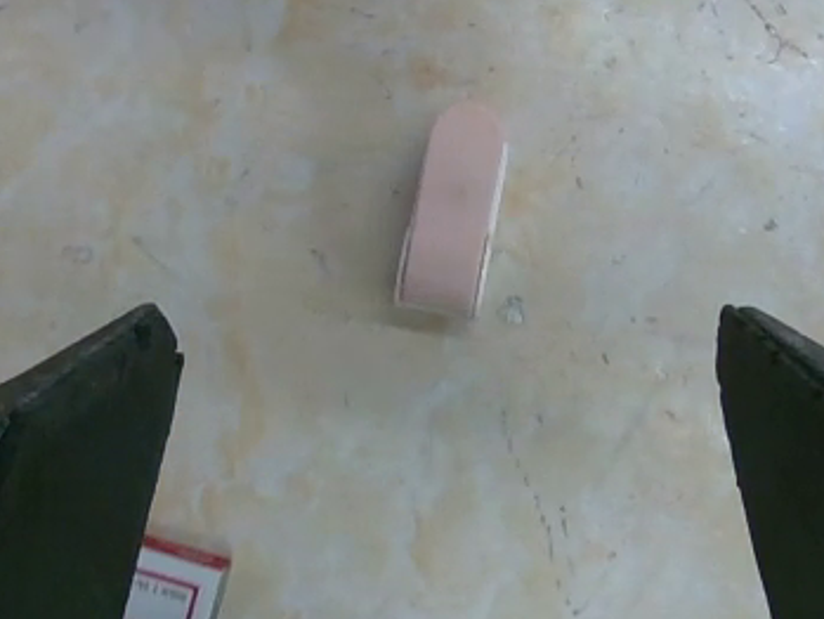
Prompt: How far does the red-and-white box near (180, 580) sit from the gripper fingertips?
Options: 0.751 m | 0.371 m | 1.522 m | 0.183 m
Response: 0.183 m

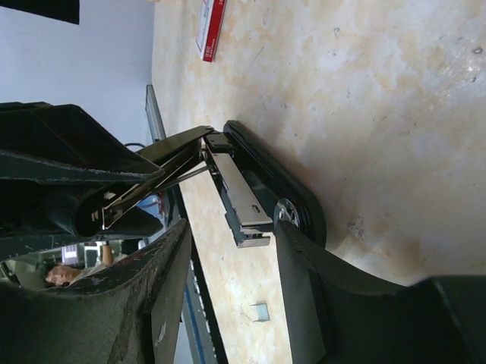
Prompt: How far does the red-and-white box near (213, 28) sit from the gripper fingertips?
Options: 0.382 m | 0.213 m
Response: 0.213 m

